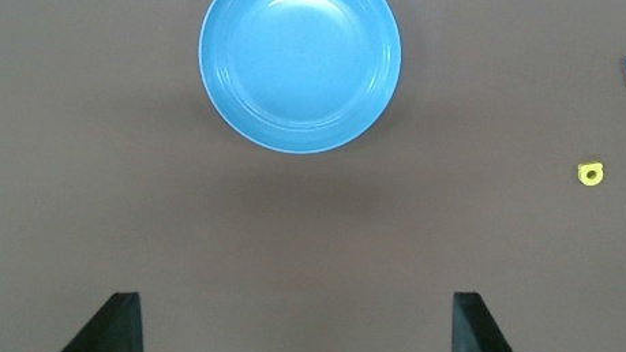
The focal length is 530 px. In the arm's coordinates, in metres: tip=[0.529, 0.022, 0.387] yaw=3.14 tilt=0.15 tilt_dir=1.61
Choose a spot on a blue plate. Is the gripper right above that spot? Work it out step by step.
Blue plate: pixel (300, 52)
Going straight down, the gripper lands at: (318, 76)
Error right in the picture ≈ -0.017 m
Error up in the picture ≈ 0.024 m
Picture right, in the arm's axes = (cos(yaw), sin(yaw)) = (cos(3.14), sin(3.14)) = (-1.000, 0.002)
Picture up, in the arm's axes = (-sin(yaw), cos(yaw)) = (-0.002, -1.000)
Move = error right · picture right + error up · picture up = -0.017 · (-1.000, 0.002) + 0.024 · (-0.002, -1.000) = (0.017, -0.024) m
Target = tip + move = (0.529, 0.022) + (0.017, -0.024) = (0.546, -0.002) m
Length of the move = √(0.017² + (-0.024)²) = 0.029 m
Lined up (within 0.02 m)? 0.029 ≥ 0.02, so no
